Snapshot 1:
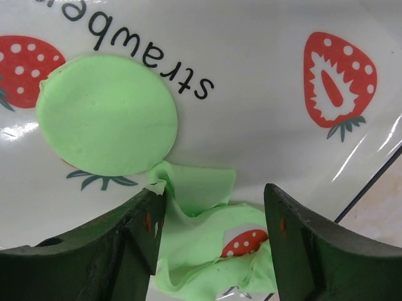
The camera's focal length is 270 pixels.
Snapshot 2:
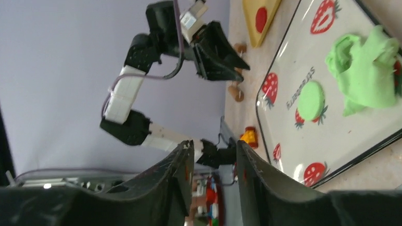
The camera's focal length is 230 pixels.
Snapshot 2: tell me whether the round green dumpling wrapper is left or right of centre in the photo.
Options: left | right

right

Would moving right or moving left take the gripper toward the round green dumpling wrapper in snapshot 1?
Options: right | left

left

